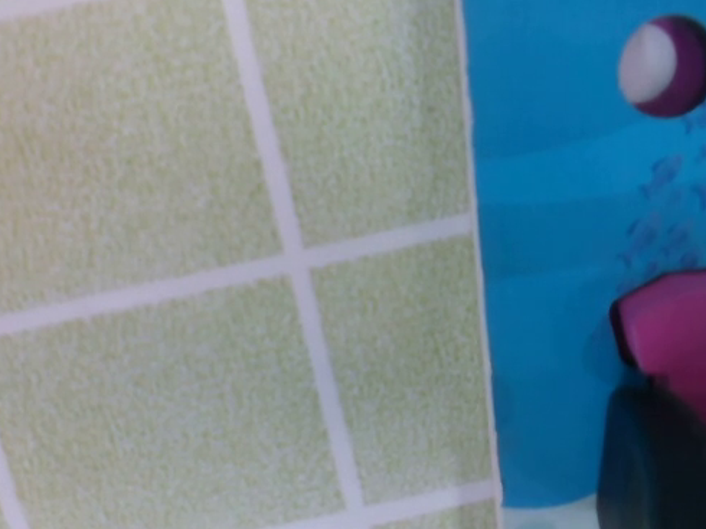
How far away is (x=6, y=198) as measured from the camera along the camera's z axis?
0.12 metres

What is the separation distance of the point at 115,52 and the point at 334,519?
73 mm

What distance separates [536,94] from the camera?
0.11 metres

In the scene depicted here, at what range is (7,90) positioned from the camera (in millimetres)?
119

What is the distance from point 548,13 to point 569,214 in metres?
0.03

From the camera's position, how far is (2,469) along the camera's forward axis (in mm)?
130

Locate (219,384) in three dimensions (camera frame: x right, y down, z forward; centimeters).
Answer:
(-1.9, 1.7, 12.6)

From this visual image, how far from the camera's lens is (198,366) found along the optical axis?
0.13 m

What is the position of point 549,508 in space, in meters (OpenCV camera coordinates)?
(0.028, 0.035, 0.125)

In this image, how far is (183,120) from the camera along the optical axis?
0.12 metres

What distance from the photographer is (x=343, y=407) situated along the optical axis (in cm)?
12.7

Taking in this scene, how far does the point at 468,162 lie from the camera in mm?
117

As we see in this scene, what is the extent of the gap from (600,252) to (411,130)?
0.03 meters

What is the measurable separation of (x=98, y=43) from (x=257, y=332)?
0.04m

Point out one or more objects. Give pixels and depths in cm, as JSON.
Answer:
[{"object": "board", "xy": [572, 206], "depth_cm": 11.4}]
